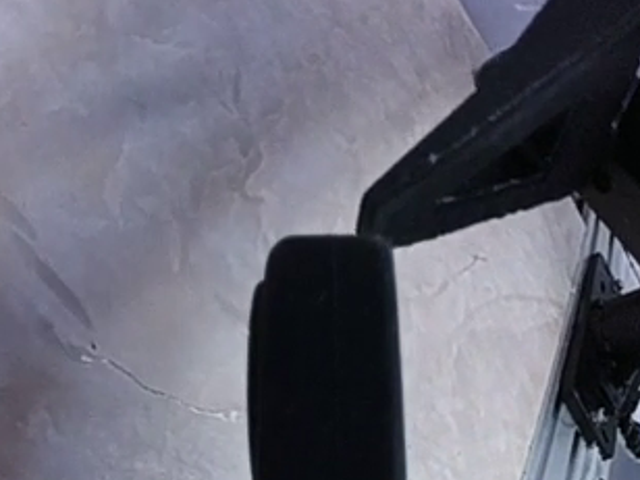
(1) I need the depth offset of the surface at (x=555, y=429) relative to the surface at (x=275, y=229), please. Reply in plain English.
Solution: Approximately 0.139 meters.
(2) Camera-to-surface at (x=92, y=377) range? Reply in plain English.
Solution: Close to 0.198 meters.
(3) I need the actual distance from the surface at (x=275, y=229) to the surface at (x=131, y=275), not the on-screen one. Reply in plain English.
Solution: About 0.077 meters apart.
